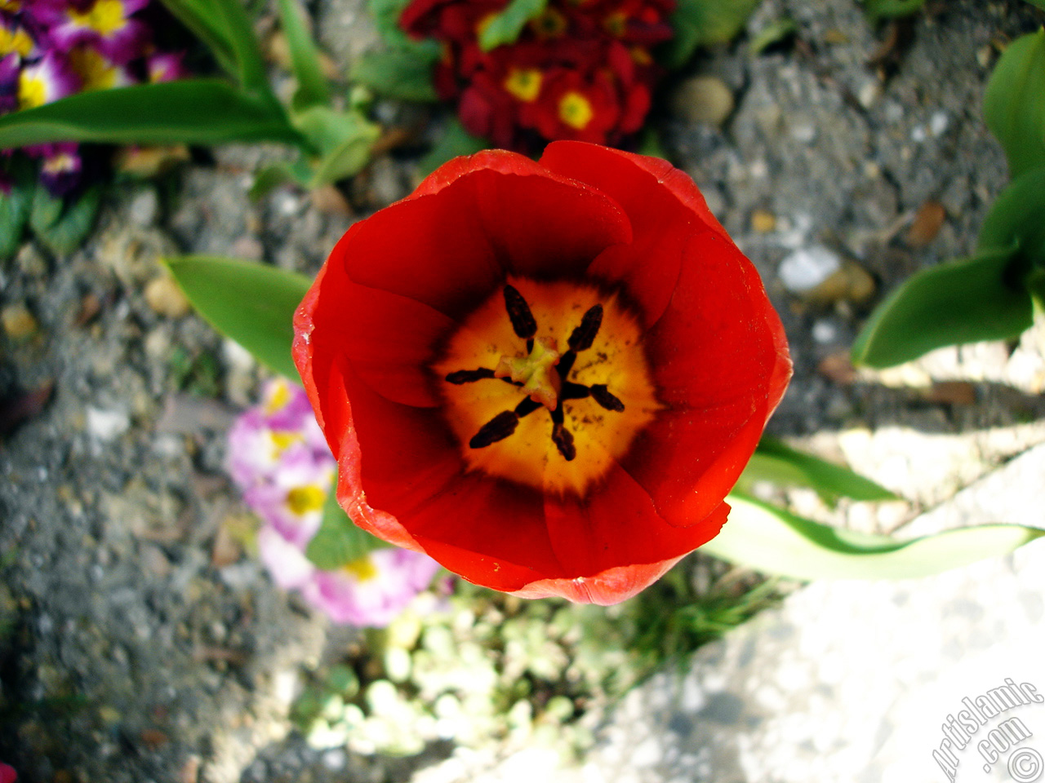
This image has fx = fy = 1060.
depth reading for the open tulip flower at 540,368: 168 mm
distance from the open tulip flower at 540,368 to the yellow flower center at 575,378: 14 mm
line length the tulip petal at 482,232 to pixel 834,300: 100 mm
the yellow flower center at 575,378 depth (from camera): 181 mm
